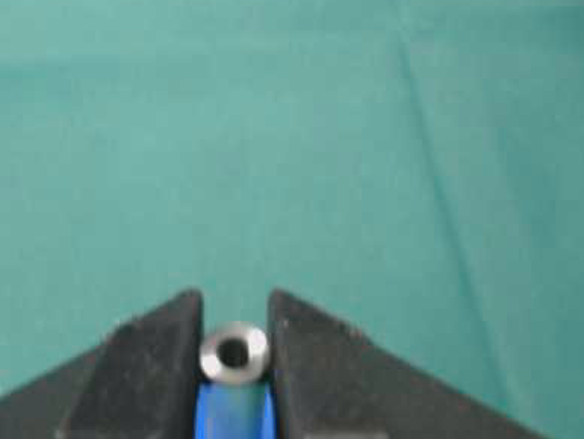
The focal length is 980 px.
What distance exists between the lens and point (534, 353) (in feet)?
0.882

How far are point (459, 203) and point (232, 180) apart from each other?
68 mm

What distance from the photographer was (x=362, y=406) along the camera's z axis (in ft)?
0.341

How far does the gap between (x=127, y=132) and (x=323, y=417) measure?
0.701ft

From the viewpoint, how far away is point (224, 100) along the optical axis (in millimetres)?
313

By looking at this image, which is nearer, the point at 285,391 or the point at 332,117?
the point at 285,391

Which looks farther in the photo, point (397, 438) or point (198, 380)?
point (198, 380)

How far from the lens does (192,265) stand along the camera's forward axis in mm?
277

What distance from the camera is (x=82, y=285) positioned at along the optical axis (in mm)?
271

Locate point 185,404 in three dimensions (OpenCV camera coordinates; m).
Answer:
(-0.014, 0.024, 0.126)

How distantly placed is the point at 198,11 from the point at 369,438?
0.846 feet

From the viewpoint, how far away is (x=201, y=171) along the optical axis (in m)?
0.296

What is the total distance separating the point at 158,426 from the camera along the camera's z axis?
0.101 m

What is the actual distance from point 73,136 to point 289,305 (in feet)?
0.580

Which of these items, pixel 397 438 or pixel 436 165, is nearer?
pixel 397 438

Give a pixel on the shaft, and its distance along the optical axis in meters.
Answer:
(233, 426), 0.155 meters

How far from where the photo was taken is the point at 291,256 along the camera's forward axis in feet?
0.923

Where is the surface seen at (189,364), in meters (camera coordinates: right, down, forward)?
(-0.014, 0.019, 0.130)
